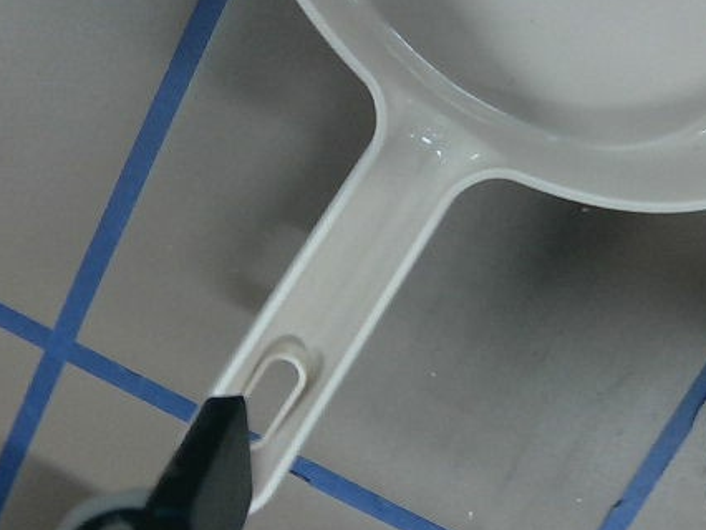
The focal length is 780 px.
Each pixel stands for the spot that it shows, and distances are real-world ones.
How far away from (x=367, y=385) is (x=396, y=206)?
0.11 metres

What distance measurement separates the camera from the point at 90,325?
329 millimetres

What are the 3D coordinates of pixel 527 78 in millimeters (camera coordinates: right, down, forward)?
(64, -68, 276)

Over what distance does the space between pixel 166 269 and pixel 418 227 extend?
12.5 centimetres

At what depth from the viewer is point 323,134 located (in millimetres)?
295

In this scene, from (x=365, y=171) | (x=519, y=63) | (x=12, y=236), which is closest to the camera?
(x=365, y=171)

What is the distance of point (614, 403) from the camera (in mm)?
308

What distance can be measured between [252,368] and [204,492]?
0.12m

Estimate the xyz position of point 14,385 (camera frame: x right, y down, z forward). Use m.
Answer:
(-0.141, 0.050, 0.341)

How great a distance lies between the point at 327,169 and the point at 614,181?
0.11m

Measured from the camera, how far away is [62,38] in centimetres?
29.9

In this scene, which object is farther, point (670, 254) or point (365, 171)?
point (670, 254)

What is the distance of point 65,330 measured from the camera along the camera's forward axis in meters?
0.33

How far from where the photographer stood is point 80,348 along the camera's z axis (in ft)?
1.09

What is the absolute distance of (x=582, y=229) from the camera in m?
0.29

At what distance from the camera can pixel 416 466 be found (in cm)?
32.7

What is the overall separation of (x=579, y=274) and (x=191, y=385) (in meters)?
0.16

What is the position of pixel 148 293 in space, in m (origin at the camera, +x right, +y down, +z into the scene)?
(-0.082, 0.011, 0.322)

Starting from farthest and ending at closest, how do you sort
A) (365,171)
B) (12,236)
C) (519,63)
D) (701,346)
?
(12,236) > (701,346) > (519,63) > (365,171)

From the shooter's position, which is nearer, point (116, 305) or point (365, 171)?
point (365, 171)

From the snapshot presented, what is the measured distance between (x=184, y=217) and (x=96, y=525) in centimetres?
21.8

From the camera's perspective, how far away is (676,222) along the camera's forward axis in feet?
0.94

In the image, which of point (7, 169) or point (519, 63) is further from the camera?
point (7, 169)
